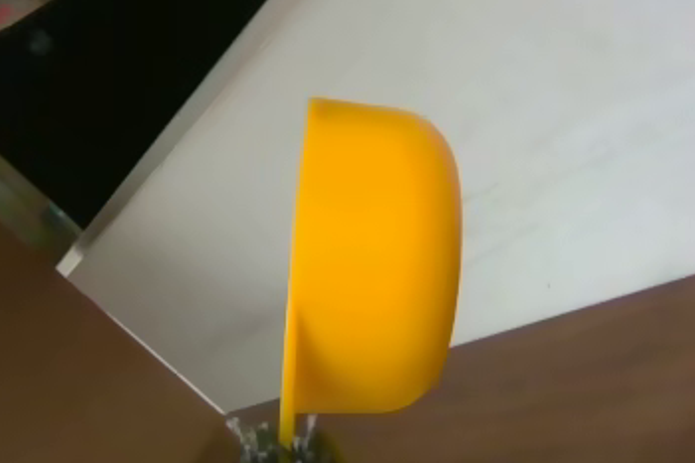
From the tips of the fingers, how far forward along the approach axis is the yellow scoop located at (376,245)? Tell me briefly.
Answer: Something like 21 mm.
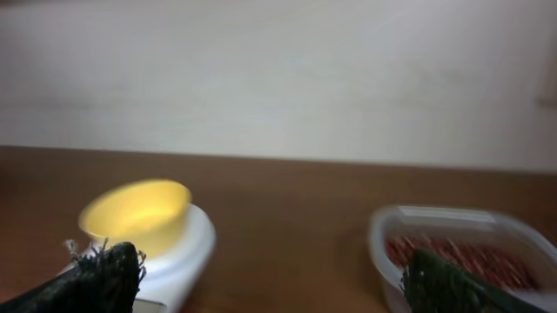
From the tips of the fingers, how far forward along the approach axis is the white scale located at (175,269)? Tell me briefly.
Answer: Something like 167 mm.
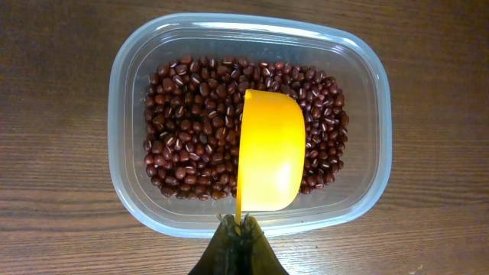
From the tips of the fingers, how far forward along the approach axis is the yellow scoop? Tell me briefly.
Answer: Something like 20 mm.
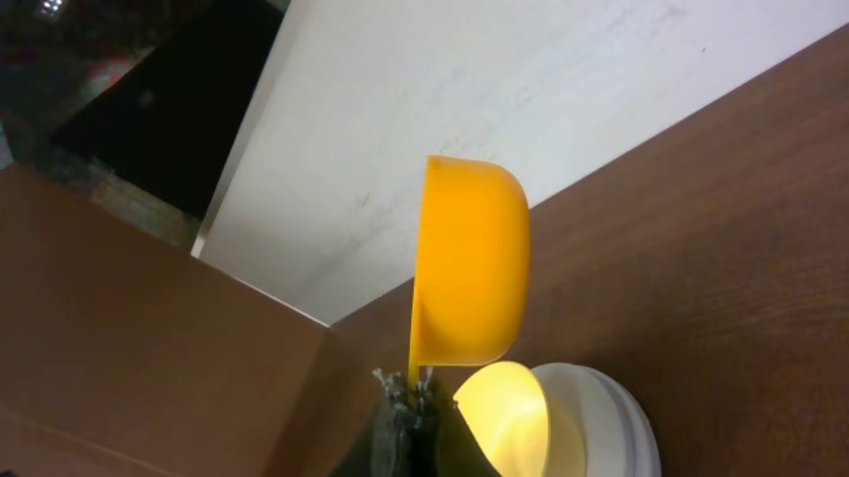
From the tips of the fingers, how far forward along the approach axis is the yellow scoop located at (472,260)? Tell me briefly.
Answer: Something like 21 mm.
